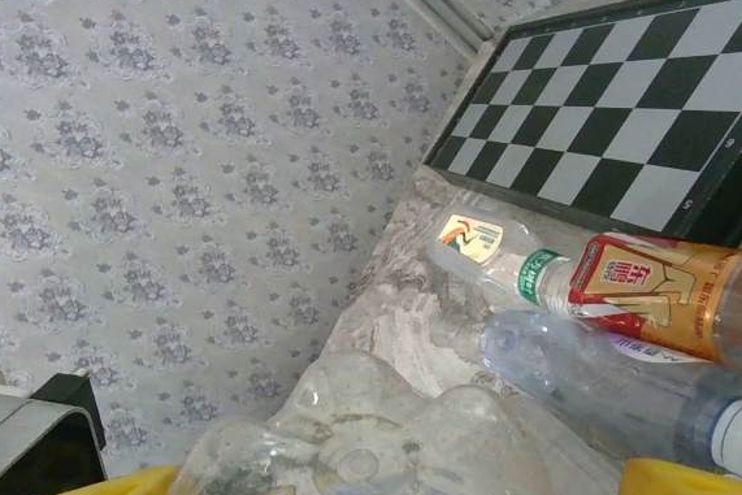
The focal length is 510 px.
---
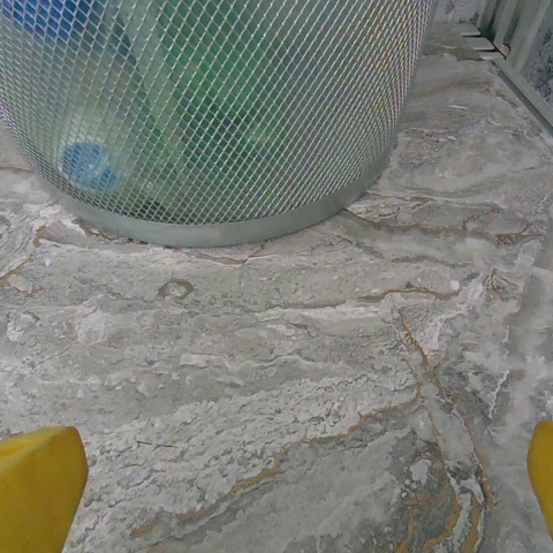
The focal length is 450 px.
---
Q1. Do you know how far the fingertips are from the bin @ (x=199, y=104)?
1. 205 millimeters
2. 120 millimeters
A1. 2.

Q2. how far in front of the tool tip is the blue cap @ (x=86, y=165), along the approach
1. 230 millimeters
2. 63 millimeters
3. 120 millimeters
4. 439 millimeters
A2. 3.

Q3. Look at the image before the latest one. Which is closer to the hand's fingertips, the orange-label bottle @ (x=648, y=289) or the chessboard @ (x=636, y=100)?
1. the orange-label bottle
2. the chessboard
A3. 1.

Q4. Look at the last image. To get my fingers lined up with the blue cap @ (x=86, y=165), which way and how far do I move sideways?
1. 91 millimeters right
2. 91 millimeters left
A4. 2.

